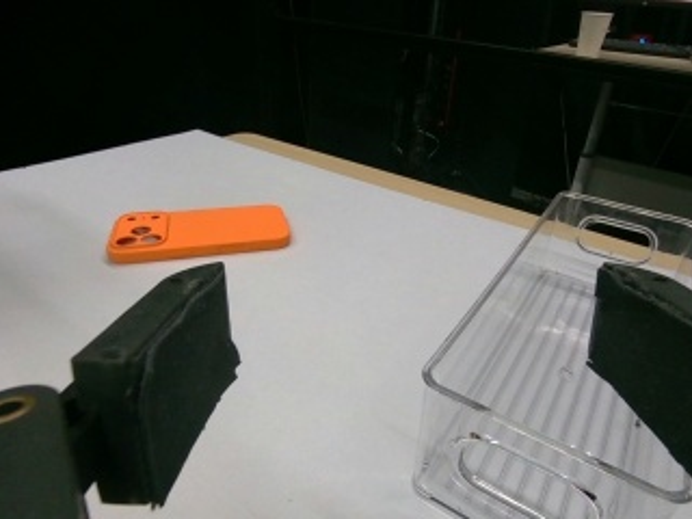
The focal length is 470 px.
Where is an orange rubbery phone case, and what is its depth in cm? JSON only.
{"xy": [154, 234], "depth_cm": 40.3}
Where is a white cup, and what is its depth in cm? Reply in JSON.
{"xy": [600, 22], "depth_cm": 117.0}
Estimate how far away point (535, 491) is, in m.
0.224
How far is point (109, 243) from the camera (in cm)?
38.8
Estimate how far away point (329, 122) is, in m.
1.734
